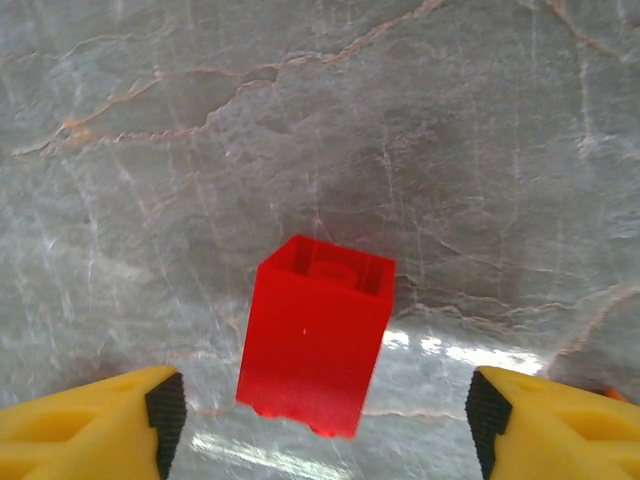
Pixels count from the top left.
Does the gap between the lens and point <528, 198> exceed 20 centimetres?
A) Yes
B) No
B) No
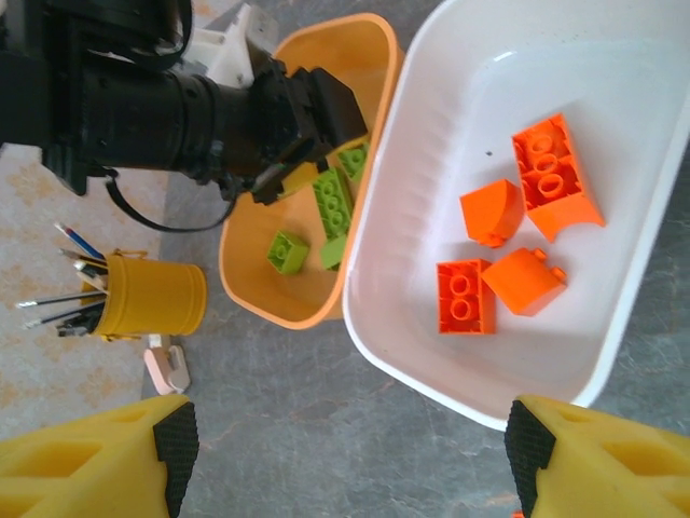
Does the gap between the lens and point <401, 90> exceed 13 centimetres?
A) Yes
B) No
A) Yes
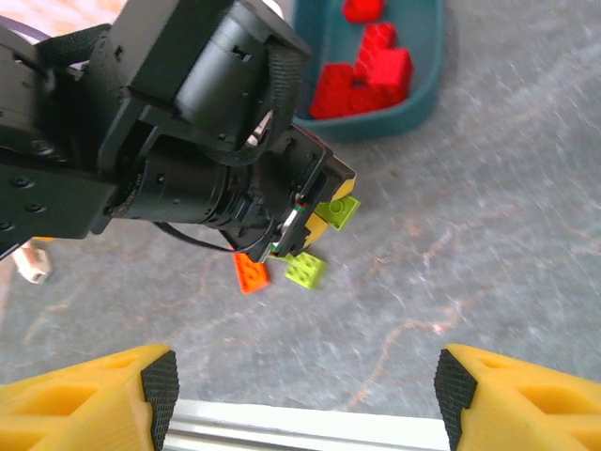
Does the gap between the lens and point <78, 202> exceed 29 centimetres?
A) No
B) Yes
A) No
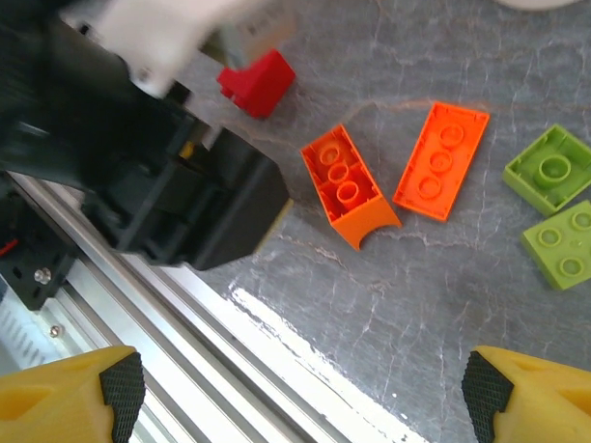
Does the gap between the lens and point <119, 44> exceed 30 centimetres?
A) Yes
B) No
B) No
